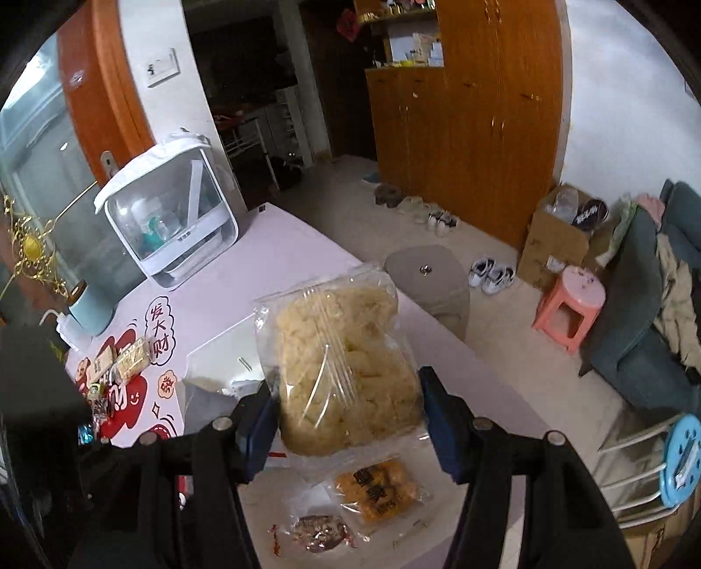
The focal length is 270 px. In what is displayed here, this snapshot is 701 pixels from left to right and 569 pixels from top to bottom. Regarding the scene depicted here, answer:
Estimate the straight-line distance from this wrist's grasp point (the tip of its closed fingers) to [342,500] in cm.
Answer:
18.2

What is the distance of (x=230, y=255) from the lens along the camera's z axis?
0.575 m

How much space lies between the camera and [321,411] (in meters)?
0.095

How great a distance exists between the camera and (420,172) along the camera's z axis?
5.659 feet

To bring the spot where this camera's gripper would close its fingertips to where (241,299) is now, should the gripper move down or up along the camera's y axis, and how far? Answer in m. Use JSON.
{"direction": "up", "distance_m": 0.039}

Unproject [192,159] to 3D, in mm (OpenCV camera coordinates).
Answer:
(-331, -294, 431)

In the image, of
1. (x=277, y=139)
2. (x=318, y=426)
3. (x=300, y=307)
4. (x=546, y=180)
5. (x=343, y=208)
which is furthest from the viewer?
(x=277, y=139)

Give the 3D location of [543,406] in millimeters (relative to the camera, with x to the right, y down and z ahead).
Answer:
(813, 450, 858)

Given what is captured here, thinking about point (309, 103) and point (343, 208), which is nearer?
point (343, 208)

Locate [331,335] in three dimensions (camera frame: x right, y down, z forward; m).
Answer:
(-0.008, 0.014, 0.107)

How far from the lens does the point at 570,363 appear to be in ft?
3.083

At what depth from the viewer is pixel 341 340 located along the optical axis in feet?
0.350

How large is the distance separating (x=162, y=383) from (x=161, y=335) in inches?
4.78

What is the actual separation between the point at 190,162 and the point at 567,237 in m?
1.435

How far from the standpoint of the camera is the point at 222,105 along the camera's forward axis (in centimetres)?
187.4

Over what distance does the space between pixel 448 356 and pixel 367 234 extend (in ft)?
4.995

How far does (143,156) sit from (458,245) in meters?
1.623

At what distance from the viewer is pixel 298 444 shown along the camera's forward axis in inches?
3.63

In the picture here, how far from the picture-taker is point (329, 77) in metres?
2.210

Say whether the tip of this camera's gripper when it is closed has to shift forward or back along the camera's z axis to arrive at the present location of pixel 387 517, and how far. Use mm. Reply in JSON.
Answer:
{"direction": "forward", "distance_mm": 63}

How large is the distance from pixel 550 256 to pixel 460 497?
1308 millimetres

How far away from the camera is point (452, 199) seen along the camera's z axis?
1.663 metres

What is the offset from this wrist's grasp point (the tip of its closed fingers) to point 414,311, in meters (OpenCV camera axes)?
(0.090, -0.020, 0.253)

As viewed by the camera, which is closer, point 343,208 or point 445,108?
point 445,108

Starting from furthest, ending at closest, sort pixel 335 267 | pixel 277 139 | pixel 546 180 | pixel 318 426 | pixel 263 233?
pixel 277 139, pixel 546 180, pixel 263 233, pixel 335 267, pixel 318 426

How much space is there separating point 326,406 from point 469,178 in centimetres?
174.3
